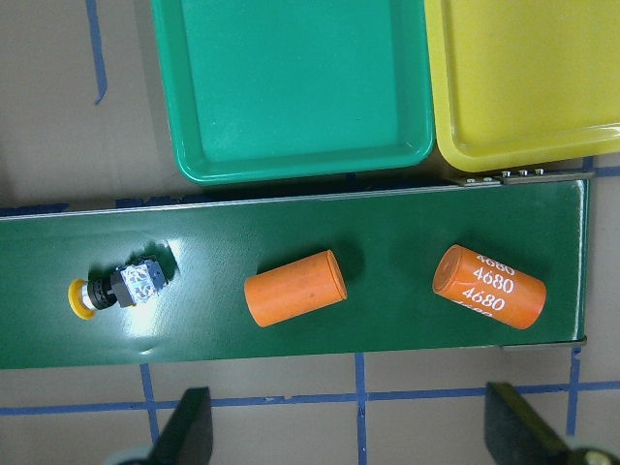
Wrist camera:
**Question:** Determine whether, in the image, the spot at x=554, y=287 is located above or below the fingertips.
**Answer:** Above

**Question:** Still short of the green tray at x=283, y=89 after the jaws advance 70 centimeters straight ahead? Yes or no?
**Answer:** No

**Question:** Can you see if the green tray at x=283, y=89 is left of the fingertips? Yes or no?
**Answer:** Yes

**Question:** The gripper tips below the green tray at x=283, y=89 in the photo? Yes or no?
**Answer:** Yes

